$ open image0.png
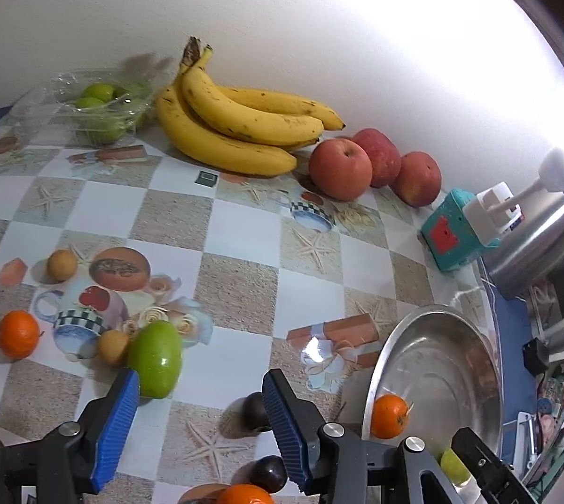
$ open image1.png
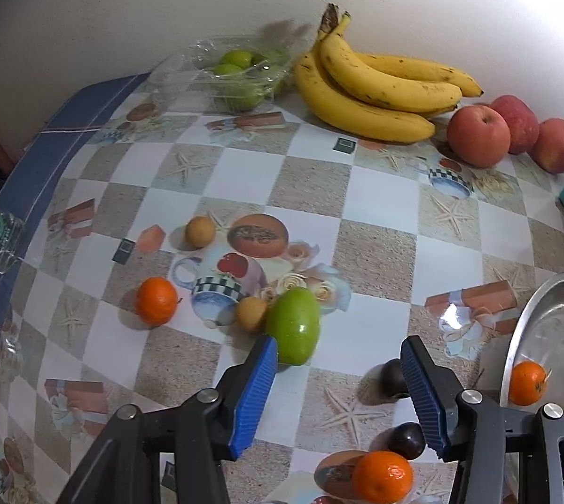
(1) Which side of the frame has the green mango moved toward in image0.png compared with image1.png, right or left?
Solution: left
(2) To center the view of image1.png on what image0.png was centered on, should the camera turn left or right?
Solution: right
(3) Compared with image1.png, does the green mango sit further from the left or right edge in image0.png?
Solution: right
